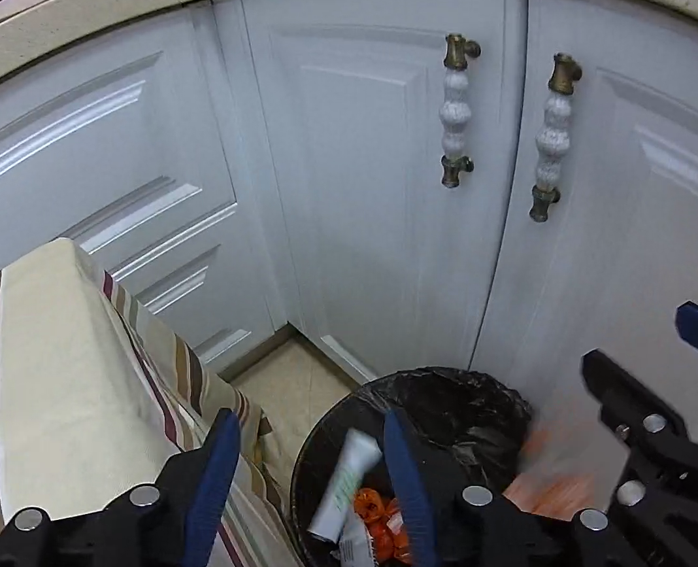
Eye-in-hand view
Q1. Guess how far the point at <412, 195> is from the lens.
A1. 0.375 m.

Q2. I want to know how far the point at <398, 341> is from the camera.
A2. 0.535 m.

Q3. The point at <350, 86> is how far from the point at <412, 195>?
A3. 0.120 m.

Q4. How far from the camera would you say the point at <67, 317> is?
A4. 0.206 m.

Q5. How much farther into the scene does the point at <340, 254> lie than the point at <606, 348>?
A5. 0.251 m.

